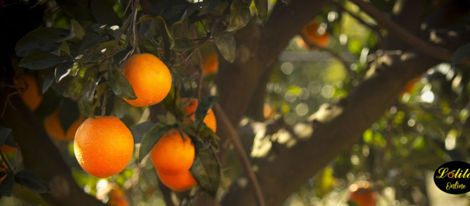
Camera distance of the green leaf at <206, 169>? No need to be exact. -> 100cm.
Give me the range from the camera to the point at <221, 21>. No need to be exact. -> 97cm.
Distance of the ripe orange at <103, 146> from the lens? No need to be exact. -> 84cm.
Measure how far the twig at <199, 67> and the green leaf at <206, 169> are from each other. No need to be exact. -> 16cm.
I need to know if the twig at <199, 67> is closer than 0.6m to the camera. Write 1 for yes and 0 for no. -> 0
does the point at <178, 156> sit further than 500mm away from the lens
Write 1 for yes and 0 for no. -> 1
